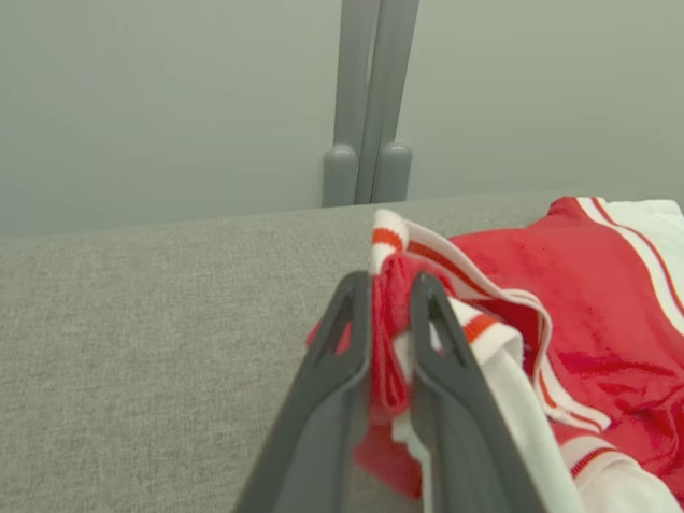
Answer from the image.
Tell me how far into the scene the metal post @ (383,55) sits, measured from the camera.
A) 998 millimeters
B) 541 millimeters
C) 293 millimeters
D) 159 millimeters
B

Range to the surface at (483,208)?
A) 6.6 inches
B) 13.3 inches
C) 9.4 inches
B

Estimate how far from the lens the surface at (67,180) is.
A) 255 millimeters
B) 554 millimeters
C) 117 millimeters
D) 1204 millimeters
B

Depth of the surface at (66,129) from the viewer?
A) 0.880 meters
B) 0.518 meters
B

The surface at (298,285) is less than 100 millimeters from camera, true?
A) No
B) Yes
A

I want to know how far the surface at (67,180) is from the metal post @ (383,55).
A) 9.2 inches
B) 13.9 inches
B

